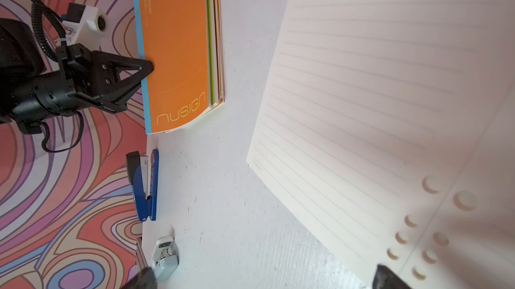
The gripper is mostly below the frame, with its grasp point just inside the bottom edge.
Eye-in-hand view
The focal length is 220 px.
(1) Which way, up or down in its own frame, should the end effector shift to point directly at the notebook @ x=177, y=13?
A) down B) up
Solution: B
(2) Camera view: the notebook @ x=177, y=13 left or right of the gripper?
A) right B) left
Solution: B
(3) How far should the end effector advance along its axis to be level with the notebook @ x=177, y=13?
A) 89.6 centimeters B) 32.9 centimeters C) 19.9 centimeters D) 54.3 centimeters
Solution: B
